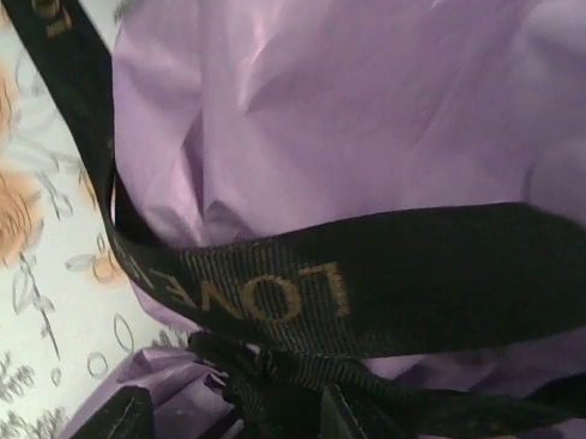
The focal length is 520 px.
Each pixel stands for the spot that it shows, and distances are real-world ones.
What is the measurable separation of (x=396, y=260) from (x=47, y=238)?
108 millimetres

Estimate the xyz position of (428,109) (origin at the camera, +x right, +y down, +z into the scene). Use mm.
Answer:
(25, -21, 102)

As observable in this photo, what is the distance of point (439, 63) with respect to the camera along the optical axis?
0.328 ft

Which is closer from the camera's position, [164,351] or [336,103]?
[336,103]

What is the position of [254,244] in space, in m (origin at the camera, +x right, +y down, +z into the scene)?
(-0.007, 0.004, 0.091)

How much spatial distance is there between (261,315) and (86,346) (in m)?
0.071

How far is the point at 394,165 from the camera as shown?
0.102m

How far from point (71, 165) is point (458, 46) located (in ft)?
0.381

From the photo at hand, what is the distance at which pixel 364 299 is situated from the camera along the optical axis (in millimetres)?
92

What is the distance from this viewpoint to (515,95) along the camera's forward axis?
105mm

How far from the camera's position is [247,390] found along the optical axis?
0.111m

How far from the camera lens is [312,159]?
9.8 centimetres

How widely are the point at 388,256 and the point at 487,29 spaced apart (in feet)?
0.154

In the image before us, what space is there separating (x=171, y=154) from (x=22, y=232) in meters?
0.072

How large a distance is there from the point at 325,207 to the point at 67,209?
0.092 m

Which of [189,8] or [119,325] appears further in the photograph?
[119,325]

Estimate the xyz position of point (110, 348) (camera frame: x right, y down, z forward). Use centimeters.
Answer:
(-5.3, 3.7, 14.2)

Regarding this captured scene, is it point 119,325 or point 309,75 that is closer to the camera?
point 309,75

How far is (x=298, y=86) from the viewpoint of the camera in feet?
0.310

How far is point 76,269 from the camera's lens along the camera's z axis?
14.7 centimetres

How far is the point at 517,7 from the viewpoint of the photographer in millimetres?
101
